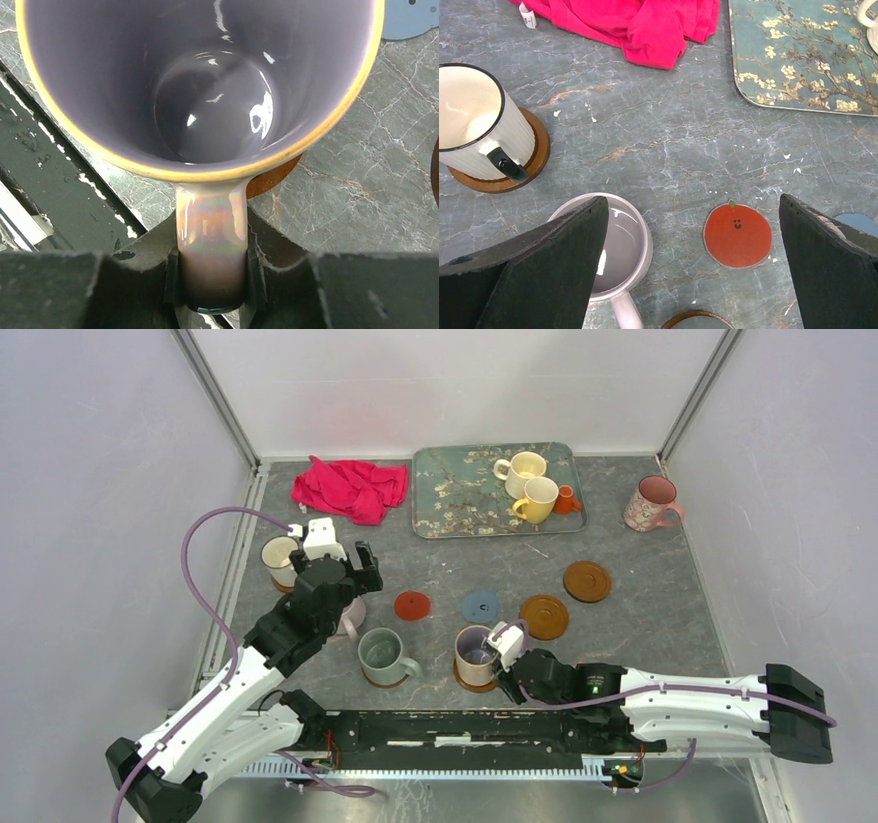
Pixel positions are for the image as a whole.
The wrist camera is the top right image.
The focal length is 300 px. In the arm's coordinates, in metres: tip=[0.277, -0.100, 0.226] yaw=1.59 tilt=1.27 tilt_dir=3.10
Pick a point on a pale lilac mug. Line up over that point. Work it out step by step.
Pale lilac mug: at (620, 246)
Going straight down, the gripper lands at: (662, 249)
Gap right in the picture ≈ -0.048 m
Gap up in the picture ≈ 0.002 m
Picture right, in the arm's axes = (cos(yaw), sin(yaw)) = (cos(1.59), sin(1.59)) = (-0.019, 1.000)
Picture up, in the arm's axes = (-sin(yaw), cos(yaw)) = (-1.000, -0.019)
Move = gap right × picture right + gap up × picture up = -0.048 × (-0.019, 1.000) + 0.002 × (-1.000, -0.019) = (-0.001, -0.048) m
Target = tip + move = (0.277, -0.100) + (-0.001, -0.048) = (0.276, -0.148) m
Length of the move = √((-0.001)² + (-0.048)²) = 0.048 m
Already lined up (within 0.02 m)? 0.048 ≥ 0.02, so no
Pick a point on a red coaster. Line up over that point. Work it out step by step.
Red coaster: at (738, 235)
Going straight down, the gripper lands at: (662, 249)
Gap right in the picture ≈ 0.091 m
Gap up in the picture ≈ 0.017 m
Picture right, in the arm's axes = (cos(yaw), sin(yaw)) = (cos(1.59), sin(1.59)) = (-0.019, 1.000)
Picture up, in the arm's axes = (-sin(yaw), cos(yaw)) = (-1.000, -0.019)
Move = gap right × picture right + gap up × picture up = 0.091 × (-0.019, 1.000) + 0.017 × (-1.000, -0.019) = (-0.019, 0.091) m
Target = tip + move = (0.277, -0.100) + (-0.019, 0.091) = (0.258, -0.009) m
Length of the move = √((-0.019)² + 0.091²) = 0.093 m
Already lined up (within 0.02 m)? 0.093 ≥ 0.02, so no
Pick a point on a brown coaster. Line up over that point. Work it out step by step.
Brown coaster: at (534, 154)
Going straight down, the gripper lands at: (662, 249)
Gap right in the picture ≈ -0.154 m
Gap up in the picture ≈ 0.104 m
Picture right, in the arm's axes = (cos(yaw), sin(yaw)) = (cos(1.59), sin(1.59)) = (-0.019, 1.000)
Picture up, in the arm's axes = (-sin(yaw), cos(yaw)) = (-1.000, -0.019)
Move = gap right × picture right + gap up × picture up = -0.154 × (-0.019, 1.000) + 0.104 × (-1.000, -0.019) = (-0.101, -0.156) m
Target = tip + move = (0.277, -0.100) + (-0.101, -0.156) = (0.176, -0.256) m
Length of the move = √((-0.101)² + (-0.156)²) = 0.186 m
Already lined up (within 0.02 m)? 0.186 ≥ 0.02, so no
